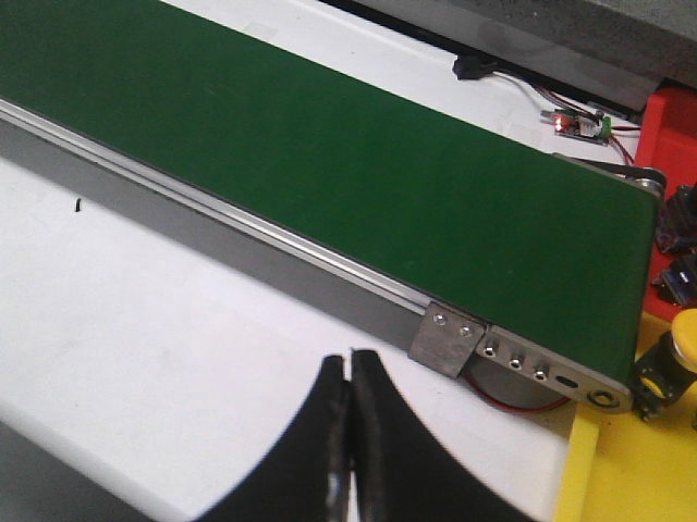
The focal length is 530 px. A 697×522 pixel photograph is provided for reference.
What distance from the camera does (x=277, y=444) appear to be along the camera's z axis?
79 millimetres

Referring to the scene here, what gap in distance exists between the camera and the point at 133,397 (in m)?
0.314

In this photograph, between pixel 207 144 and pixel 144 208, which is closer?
pixel 207 144

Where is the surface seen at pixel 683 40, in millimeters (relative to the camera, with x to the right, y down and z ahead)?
(272, -167, 435)

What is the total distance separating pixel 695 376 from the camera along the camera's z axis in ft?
0.979

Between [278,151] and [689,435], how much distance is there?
0.313m

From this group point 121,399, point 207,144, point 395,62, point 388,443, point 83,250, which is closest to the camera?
point 388,443

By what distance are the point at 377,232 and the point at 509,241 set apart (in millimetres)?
80

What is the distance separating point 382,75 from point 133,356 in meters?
0.342

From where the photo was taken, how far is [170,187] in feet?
1.089

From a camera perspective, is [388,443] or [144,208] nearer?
[388,443]

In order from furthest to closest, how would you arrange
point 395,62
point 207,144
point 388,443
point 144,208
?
1. point 395,62
2. point 144,208
3. point 207,144
4. point 388,443

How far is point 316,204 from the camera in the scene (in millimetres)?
324

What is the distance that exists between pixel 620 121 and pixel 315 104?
12.19 inches

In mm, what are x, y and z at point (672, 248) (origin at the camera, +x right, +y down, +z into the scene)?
(246, 0, 407)

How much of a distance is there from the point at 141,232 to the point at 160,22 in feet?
0.538

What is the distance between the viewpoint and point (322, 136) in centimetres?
35.9

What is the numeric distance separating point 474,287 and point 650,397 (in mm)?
127

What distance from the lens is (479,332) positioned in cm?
29.3

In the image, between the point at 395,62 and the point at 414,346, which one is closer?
the point at 414,346

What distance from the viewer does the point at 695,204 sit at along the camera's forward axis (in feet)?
1.268

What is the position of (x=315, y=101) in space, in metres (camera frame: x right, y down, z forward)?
(-0.021, -0.103, 0.378)

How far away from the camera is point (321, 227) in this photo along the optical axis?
31.4 cm
